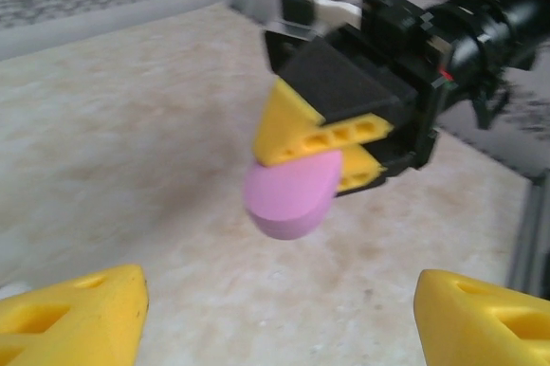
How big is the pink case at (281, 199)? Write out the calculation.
Physical span ≈ 4.4 cm
Edges: (244, 205), (336, 191)
Apparent span = √((336 - 244)² + (205 - 191)²) = 93 px
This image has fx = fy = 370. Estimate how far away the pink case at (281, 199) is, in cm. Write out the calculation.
Depth = focal length · physical span / apparent span = 370 · 4.4 / 93 = 17.5 cm
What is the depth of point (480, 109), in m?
0.212
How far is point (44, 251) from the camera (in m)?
0.346
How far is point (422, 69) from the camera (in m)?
0.172
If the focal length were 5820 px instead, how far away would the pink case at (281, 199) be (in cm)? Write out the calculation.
Depth = focal length · physical span / apparent span = 5820 · 4.4 / 93 = 275.4 cm
